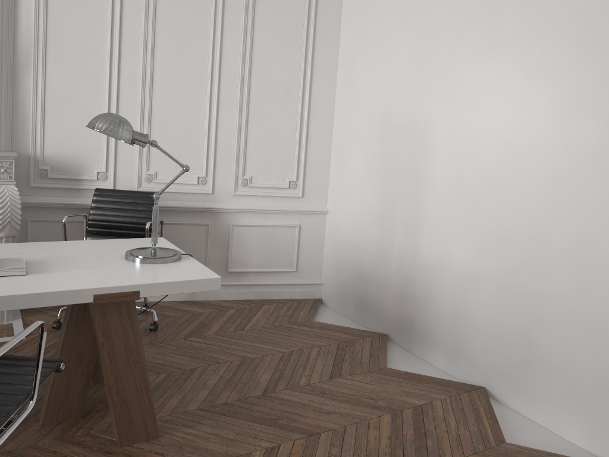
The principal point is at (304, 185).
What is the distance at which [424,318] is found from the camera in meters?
3.55

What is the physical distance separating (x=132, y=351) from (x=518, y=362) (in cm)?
206

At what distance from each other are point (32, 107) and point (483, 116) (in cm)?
315

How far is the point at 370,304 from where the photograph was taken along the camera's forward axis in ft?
13.2

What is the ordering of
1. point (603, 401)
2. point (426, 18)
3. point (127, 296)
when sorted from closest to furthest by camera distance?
1. point (127, 296)
2. point (603, 401)
3. point (426, 18)

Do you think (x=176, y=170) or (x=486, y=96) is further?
(x=176, y=170)

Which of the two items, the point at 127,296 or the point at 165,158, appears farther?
the point at 165,158

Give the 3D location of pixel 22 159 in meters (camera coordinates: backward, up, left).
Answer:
(-3.88, 0.19, 2.08)

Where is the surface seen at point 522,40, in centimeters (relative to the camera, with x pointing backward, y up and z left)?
(-293, 81, -122)

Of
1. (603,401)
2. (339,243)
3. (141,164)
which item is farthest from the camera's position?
(339,243)

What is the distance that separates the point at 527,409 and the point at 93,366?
2285 mm

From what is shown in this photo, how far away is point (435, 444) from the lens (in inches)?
97.7

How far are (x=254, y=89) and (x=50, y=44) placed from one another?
154 cm

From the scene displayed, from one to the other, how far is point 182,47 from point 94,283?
8.09 ft

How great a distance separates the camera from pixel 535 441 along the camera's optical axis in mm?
2646

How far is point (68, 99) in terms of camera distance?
12.9 ft

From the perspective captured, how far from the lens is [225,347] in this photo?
11.2ft

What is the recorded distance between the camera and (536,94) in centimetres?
286

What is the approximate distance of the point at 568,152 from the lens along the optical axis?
269cm

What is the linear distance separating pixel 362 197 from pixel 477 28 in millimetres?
1534

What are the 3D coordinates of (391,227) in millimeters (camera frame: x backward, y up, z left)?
(-3846, -306, -637)

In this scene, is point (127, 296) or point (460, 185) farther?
point (460, 185)

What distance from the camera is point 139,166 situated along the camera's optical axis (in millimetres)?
4101
